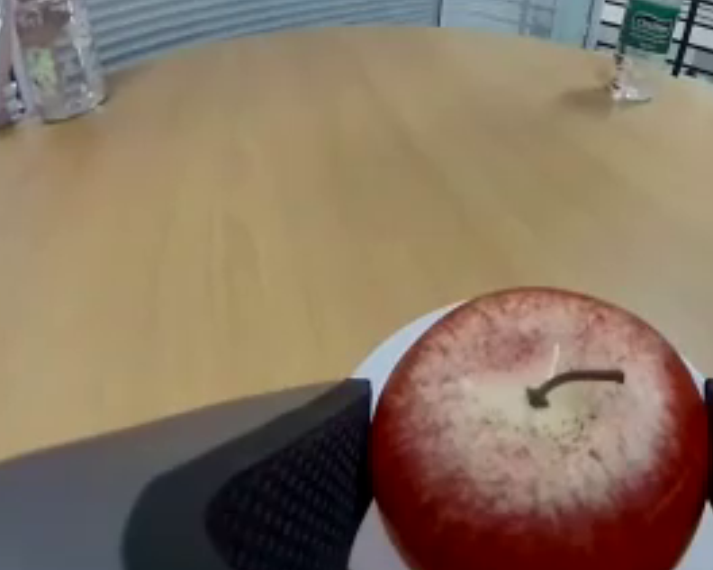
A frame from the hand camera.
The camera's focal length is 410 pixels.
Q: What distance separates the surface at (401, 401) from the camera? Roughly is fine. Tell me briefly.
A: Estimated at 10 cm.
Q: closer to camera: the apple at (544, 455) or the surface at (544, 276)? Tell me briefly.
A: The apple at (544, 455), I think.
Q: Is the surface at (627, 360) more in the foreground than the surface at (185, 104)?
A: yes
